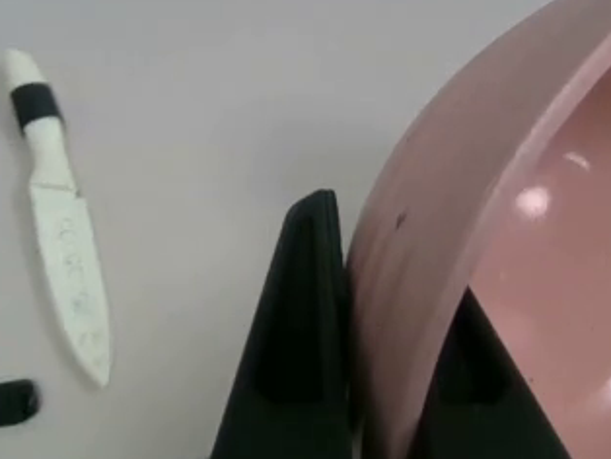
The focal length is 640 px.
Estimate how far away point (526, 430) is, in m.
0.075
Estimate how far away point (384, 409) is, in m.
0.080
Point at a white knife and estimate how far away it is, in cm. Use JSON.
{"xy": [61, 207], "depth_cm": 33.3}
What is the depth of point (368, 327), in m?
0.088
